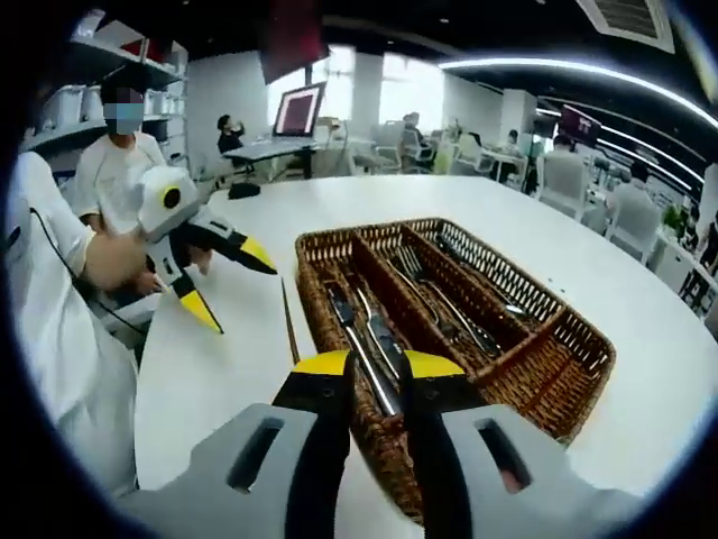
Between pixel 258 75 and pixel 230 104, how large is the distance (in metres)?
0.619

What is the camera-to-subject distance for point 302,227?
45.1 centimetres

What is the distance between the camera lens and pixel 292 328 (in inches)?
9.34

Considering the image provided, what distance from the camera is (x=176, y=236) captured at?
203 millimetres

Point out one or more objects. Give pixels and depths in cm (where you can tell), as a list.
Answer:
- stick [288,320]: 24.7 cm
- brown wicker tray [567,387]

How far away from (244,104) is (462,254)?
151.92 inches

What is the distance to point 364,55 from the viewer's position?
2937 millimetres

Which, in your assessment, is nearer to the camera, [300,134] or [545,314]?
[545,314]

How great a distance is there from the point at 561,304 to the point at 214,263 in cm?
49.3

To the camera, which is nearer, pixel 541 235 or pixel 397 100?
pixel 541 235

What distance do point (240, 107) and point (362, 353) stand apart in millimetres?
3922

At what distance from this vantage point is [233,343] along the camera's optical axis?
0.677 ft

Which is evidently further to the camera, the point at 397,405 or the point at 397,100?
the point at 397,100

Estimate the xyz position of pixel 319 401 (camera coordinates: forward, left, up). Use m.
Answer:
(0.065, 0.017, -0.049)

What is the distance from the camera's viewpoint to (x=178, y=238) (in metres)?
0.207

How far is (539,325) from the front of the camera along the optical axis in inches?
9.20

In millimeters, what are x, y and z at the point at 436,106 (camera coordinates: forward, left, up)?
(3684, -1191, 2712)

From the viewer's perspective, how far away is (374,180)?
0.819 m
